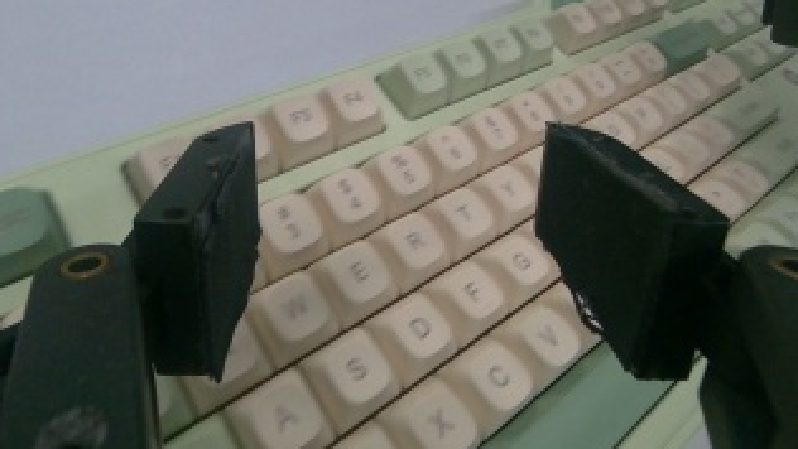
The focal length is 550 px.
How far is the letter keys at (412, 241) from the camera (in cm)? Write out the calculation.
Actual size ~ 1.6 cm
Opposite edges: (401, 221), (431, 277)
Size in the image = sqrt((431 - 401)**2 + (277 - 221)**2) = 64 px
Depth = focal length * actual size / size in the image = 550 * 1.6 / 64 = 13.8 cm
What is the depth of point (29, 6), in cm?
21.3
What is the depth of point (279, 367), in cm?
12.1
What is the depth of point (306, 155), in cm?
15.5
